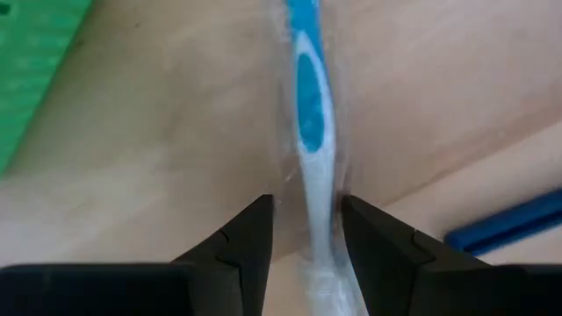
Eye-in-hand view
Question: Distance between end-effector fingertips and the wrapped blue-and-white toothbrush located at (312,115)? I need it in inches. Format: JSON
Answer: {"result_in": 1.4}

